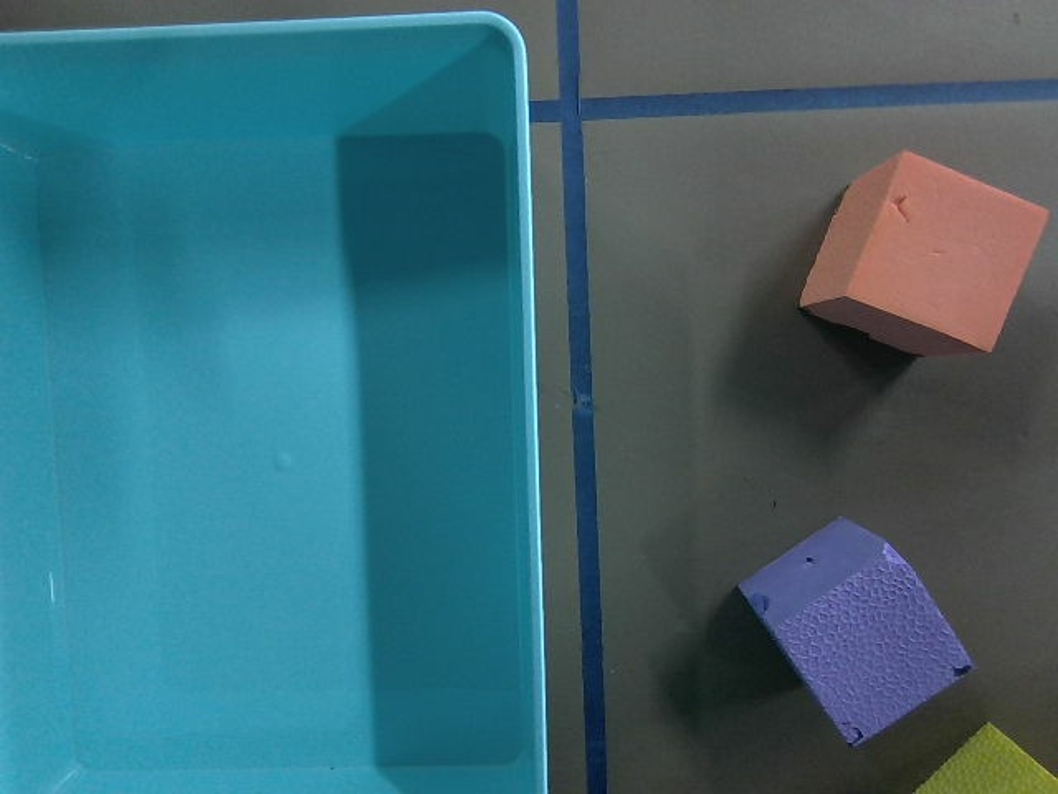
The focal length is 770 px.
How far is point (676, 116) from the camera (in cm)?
35.3
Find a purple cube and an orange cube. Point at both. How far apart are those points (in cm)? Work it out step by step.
Purple cube: pixel (852, 627), depth ≈ 30.8 cm
Orange cube: pixel (926, 250), depth ≈ 29.9 cm
Difference across the image ≈ 15.1 cm
Depth difference = 30.8 − 29.9 = 0.9 cm
Distance = √(difference across the image² + depth difference²) = √(15.1² + 0.9²) = 15.1 cm
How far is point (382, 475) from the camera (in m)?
0.363
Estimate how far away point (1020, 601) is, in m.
0.364
